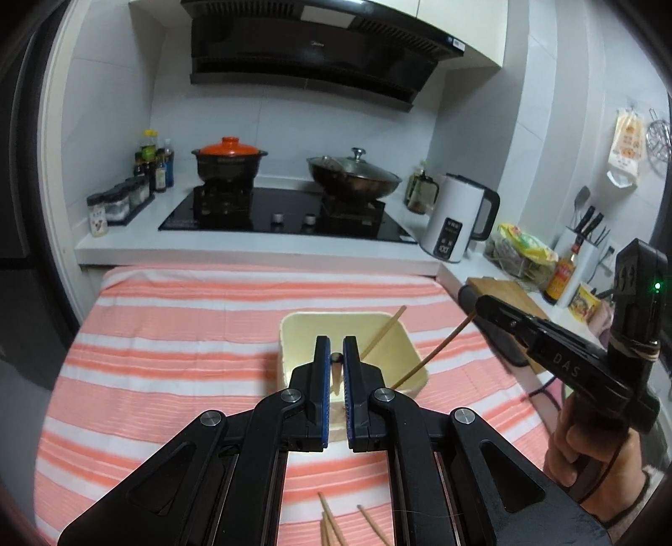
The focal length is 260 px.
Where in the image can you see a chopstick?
(336, 371)

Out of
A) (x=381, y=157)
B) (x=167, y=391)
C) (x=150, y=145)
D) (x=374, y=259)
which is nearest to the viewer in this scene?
(x=167, y=391)

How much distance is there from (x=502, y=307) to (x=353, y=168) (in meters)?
0.676

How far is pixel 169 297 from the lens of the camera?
1.469 ft

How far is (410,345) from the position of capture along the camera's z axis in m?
0.309

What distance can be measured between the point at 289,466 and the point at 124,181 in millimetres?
892

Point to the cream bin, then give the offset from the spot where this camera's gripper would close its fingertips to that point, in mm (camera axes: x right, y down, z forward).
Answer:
(290,336), offset (-55, 40, 192)

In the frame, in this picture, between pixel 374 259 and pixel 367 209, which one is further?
pixel 367 209

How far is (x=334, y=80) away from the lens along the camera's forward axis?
0.756 m

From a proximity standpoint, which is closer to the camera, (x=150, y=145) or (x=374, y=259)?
(x=374, y=259)

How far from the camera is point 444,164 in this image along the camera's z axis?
0.975 m

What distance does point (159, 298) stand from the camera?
43.8 centimetres

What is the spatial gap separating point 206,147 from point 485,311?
32.17 inches

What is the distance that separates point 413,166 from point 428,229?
0.560 m

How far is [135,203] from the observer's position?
62.1cm

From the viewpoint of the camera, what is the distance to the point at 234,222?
2.150 feet

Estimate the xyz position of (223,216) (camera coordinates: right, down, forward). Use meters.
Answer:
(-0.312, -0.174, 0.677)

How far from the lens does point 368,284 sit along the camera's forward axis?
2.029 feet

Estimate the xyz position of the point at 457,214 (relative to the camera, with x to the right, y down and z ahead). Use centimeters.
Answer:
(33.9, -17.3, 63.7)
